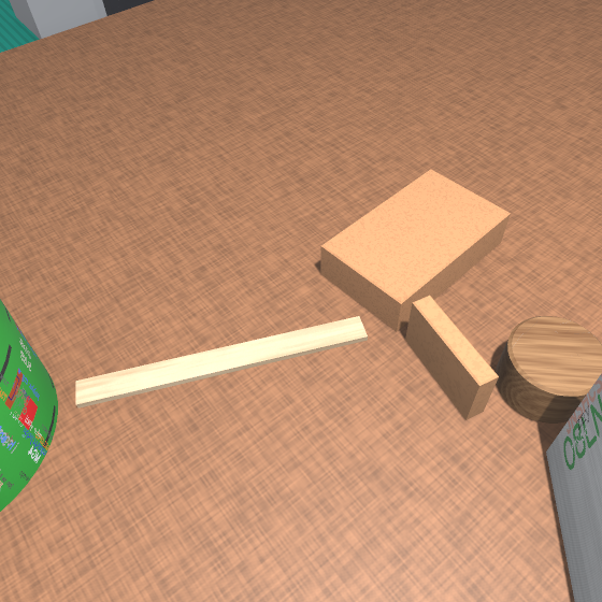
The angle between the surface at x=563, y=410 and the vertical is 0°.
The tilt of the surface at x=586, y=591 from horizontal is 90°.
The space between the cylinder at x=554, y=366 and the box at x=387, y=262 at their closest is 4.6 centimetres.
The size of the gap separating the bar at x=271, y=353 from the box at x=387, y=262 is 0.8 centimetres.
